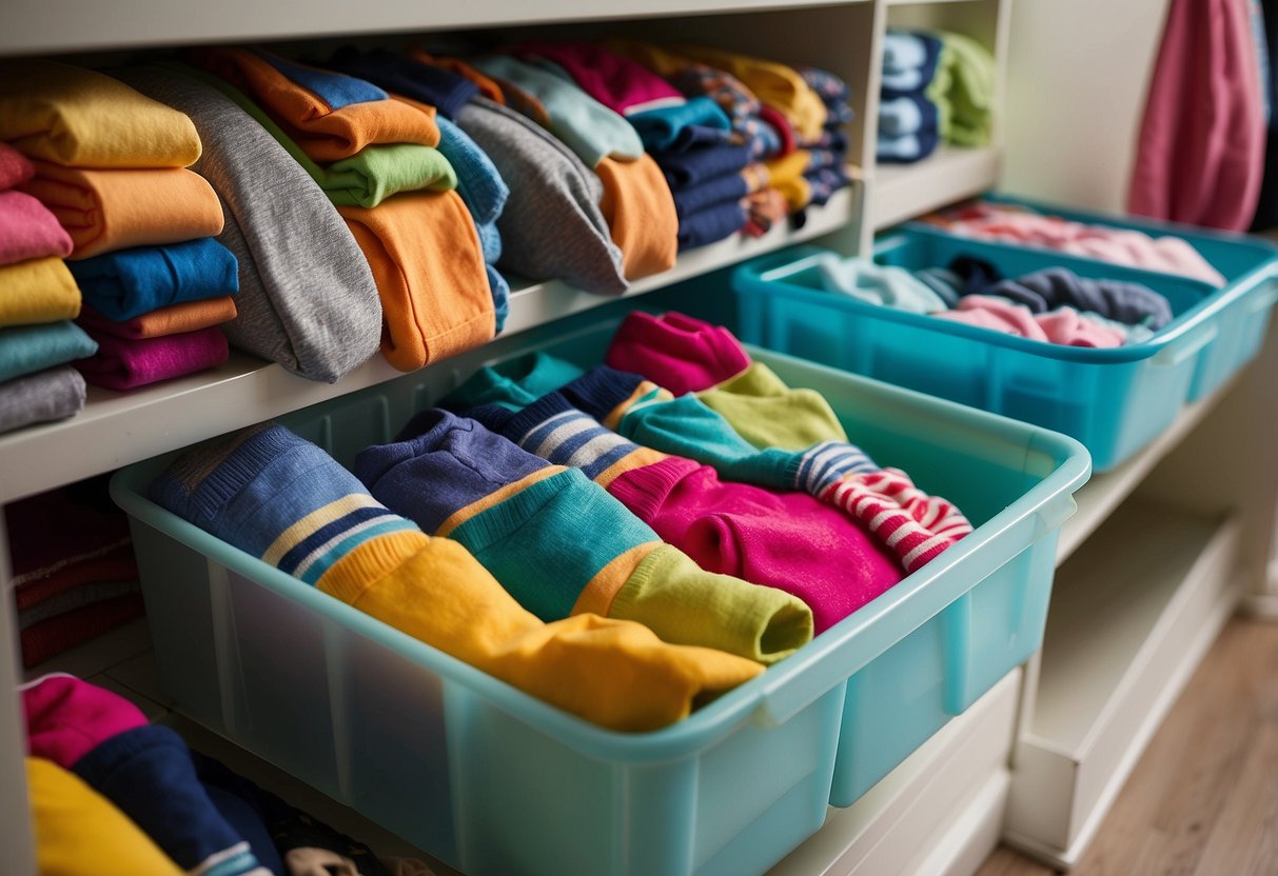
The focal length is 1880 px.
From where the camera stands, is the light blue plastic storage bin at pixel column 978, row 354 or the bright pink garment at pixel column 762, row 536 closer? The bright pink garment.
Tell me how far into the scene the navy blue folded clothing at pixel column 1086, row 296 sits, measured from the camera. 52 inches.
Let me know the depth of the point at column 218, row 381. 35 inches.
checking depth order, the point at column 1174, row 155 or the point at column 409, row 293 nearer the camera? The point at column 409, row 293.
